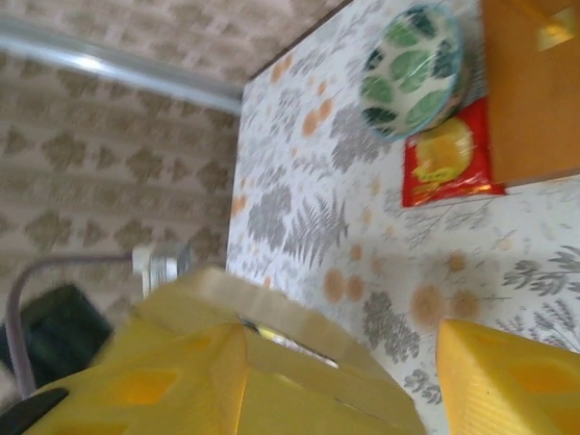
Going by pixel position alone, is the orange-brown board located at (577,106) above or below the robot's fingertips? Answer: above
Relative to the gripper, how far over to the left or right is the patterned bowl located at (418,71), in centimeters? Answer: right by 8cm
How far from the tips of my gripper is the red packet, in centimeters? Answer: 29cm
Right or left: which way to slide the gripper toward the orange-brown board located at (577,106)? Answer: right
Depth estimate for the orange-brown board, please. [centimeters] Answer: 27cm
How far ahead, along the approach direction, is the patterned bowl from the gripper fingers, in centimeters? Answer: 35cm
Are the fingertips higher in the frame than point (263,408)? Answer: yes
